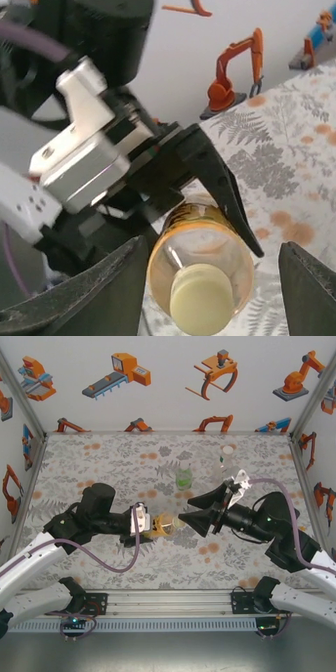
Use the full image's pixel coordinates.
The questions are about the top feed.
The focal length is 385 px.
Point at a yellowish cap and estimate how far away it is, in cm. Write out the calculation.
Location: (200, 300)
Endpoints: (170, 300), (233, 300)
Apparent size = 233 - 170 = 63 px
Real size ≈ 2.9 cm
Distance = focal length × real size / apparent size = 385 × 2.9 / 63 = 17.7 cm
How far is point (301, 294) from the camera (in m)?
0.111
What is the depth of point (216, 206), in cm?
30.8
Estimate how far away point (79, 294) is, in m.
0.090
